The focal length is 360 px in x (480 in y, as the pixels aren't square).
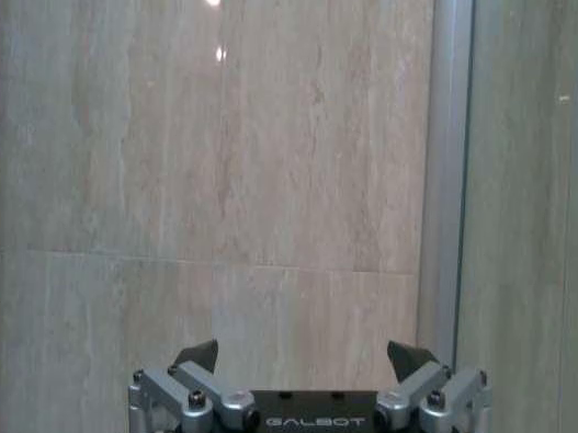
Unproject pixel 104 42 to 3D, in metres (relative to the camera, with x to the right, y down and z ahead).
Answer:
(-0.214, -0.152, 0.419)

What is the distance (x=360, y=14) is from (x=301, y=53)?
87 mm

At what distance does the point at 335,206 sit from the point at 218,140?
0.155 m

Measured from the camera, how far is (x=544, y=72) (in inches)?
18.87

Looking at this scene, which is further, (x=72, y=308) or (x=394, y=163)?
(x=394, y=163)

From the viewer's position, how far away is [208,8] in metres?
0.437

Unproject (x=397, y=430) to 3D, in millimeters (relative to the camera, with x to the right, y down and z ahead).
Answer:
(38, 56, 123)

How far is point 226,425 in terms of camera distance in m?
0.122

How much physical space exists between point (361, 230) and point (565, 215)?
27.9 centimetres

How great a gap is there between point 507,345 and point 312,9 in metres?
0.409

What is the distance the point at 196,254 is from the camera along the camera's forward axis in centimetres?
42.7

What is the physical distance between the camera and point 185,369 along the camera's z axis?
142 millimetres

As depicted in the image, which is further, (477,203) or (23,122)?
(477,203)

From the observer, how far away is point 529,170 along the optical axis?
473 millimetres

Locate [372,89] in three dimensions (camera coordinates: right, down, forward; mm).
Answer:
(106, -121, 462)

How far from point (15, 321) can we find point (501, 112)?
615 millimetres

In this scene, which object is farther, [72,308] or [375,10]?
[375,10]

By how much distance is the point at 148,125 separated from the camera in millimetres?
423

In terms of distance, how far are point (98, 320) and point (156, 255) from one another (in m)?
0.086

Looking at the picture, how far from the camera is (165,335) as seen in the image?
42.0cm

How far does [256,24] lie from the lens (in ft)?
1.460
